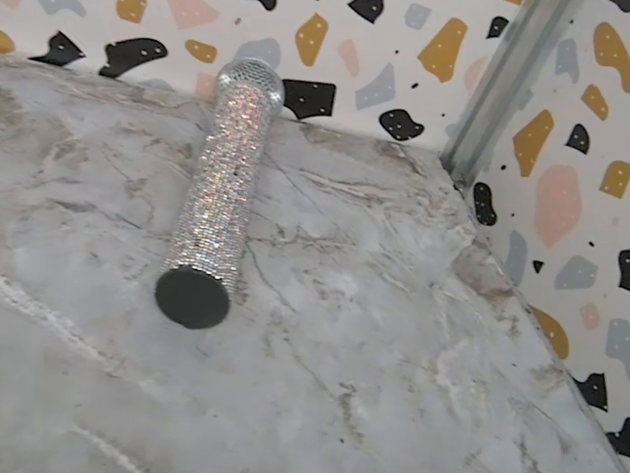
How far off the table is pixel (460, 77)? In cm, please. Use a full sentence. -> Relative to the table, the height of pixel (460, 77) is 5.5 cm.
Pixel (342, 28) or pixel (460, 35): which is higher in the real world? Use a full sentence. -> The one that's higher is pixel (460, 35).
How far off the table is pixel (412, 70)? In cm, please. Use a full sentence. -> Relative to the table, the height of pixel (412, 70) is 4.9 cm.
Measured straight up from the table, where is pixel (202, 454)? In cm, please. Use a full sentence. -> Pixel (202, 454) is 0.0 cm above the table.
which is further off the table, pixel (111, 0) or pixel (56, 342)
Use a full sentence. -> The one that's higher is pixel (111, 0).
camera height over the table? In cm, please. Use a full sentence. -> The lens's height over the table is 23.5 cm.
